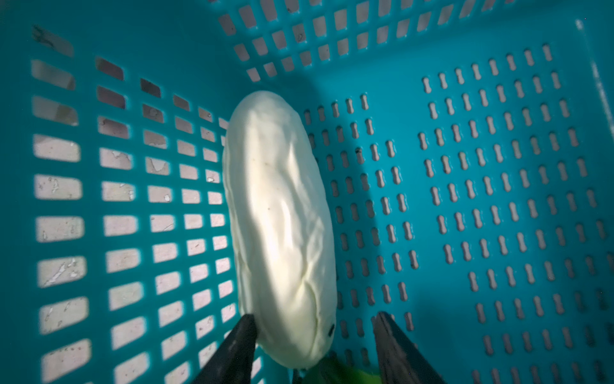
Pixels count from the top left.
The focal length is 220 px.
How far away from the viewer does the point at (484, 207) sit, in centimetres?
about 12.0 centimetres
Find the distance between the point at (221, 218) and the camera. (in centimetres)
about 14.2 centimetres
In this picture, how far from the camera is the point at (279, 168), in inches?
about 3.8 inches
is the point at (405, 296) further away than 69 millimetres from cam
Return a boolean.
true
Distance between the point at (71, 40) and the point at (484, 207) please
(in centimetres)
about 18.6 centimetres
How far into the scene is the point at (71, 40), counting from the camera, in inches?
about 2.7 inches
